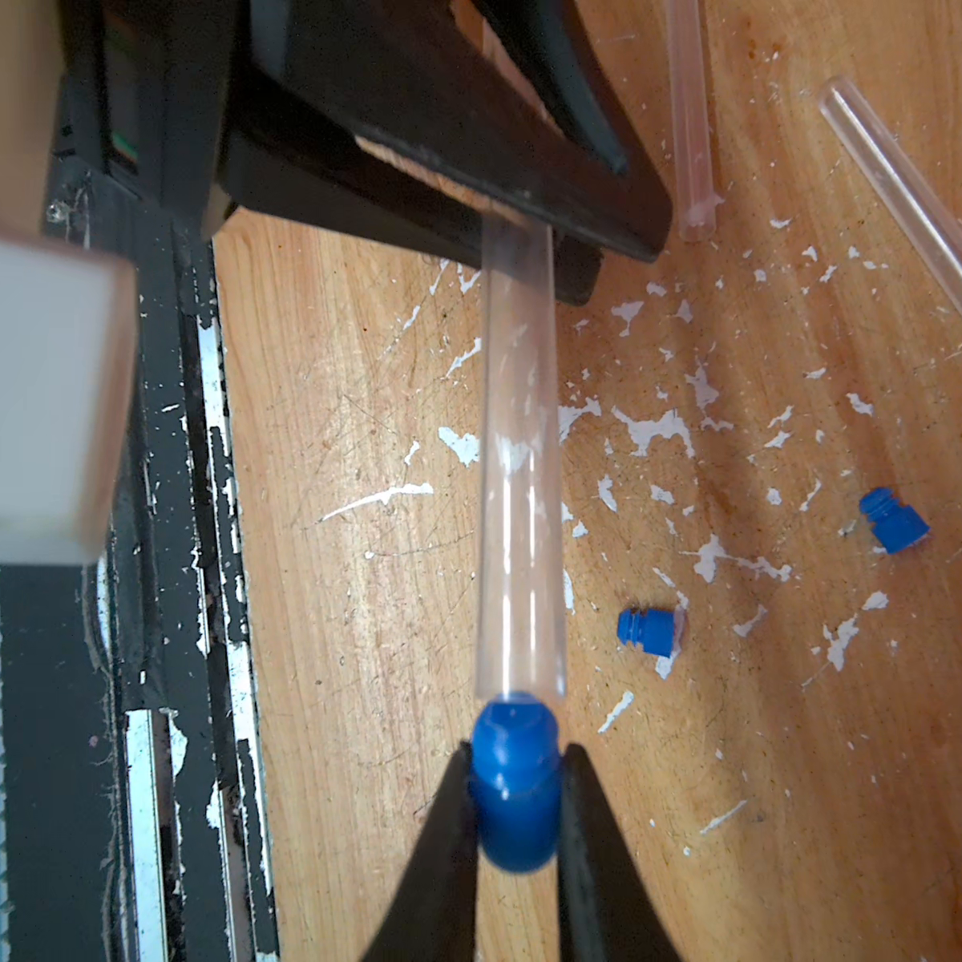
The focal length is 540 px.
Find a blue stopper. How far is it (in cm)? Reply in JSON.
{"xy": [517, 759], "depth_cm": 8.1}
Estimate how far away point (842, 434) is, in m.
0.218
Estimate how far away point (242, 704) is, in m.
0.232
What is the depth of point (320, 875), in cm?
21.6
